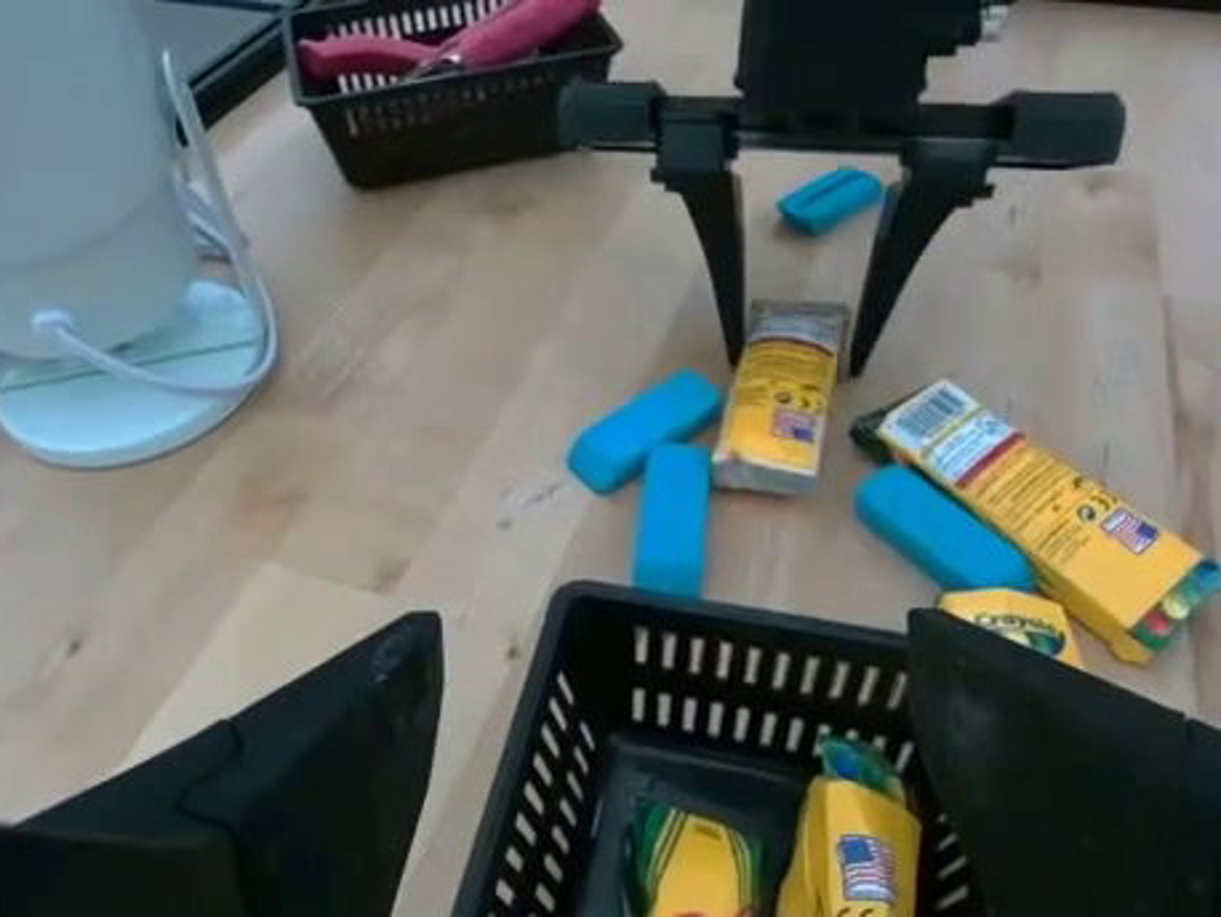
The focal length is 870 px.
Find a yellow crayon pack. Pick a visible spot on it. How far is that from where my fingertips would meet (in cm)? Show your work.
Where the fingertips would meet: at (668, 640), depth ≈ 11.0 cm
Yellow crayon pack: at (851, 883), depth ≈ 18.7 cm
Ahead = object depth - fingertip depth = 18.7 - 11.0 = 7.7 cm
Right of the fingertips ≈ 4.7 cm
Down from the fingertips ≈ 6.7 cm
Distance = √(ahead² + right² + down²) = √(7.7² + 4.7² + 6.7²) = 11.2 cm
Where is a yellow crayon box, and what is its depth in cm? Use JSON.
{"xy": [1017, 614], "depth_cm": 24.7}
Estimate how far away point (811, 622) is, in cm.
20.7
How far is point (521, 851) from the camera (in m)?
0.189
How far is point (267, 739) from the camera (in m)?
0.071
